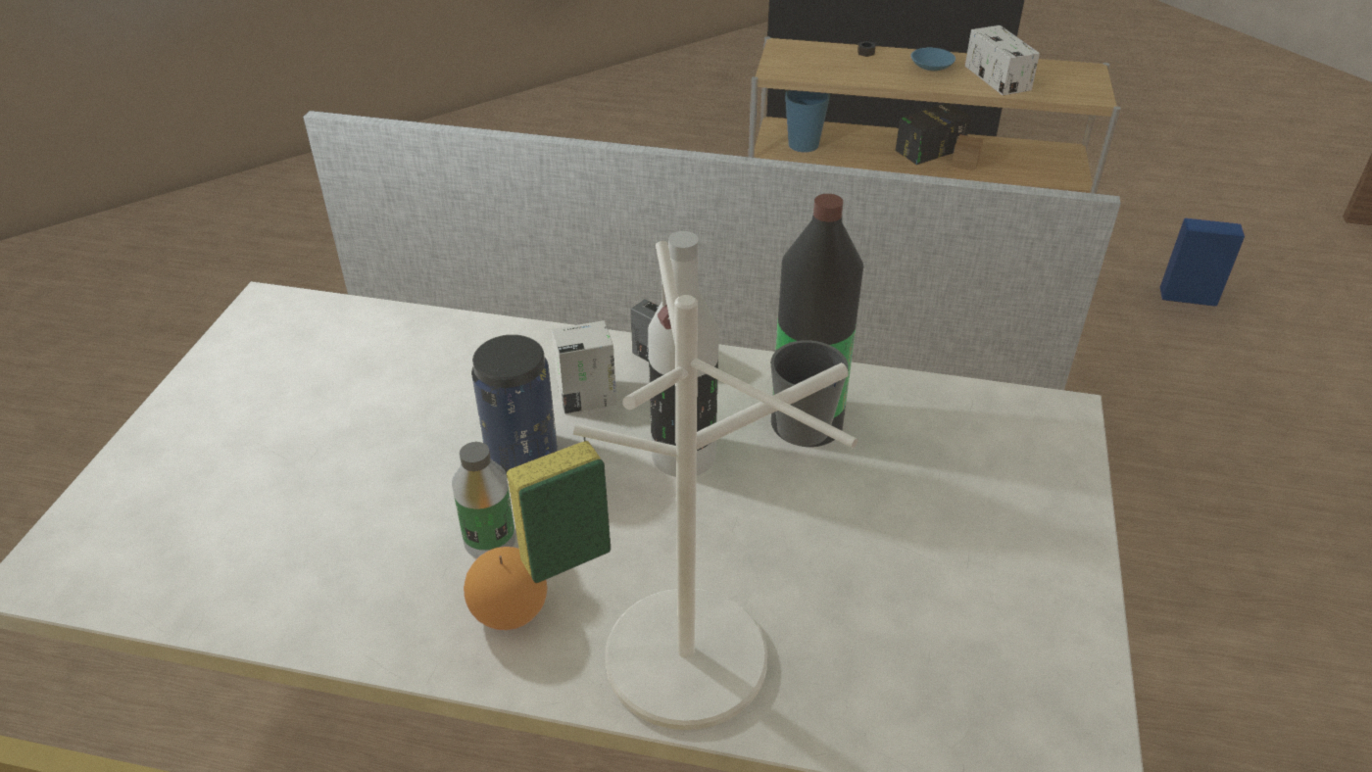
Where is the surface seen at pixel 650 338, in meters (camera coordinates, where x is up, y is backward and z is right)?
(0.050, -1.149, -0.038)

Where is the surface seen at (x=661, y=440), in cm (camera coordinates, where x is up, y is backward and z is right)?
(-6.1, -122.7, -2.8)

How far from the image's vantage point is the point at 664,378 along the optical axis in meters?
0.780

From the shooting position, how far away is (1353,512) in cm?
240.4

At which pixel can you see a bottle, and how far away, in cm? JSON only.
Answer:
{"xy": [482, 501], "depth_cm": 110.2}

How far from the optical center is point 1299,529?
2367 millimetres

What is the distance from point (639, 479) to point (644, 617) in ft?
0.677

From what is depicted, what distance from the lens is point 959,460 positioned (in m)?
1.273

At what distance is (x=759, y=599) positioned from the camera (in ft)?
3.676

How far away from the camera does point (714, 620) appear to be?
1083 mm

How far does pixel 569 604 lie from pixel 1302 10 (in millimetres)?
4243

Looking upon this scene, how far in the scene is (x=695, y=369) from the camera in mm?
815

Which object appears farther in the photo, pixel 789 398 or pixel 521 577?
pixel 521 577

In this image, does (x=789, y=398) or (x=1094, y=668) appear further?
(x=1094, y=668)

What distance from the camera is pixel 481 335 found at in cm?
145.2

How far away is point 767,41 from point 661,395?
123.6 centimetres

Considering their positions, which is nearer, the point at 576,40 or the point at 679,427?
the point at 679,427

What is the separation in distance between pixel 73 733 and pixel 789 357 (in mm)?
1723

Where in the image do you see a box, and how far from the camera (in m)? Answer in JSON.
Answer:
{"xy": [584, 366], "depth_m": 1.293}
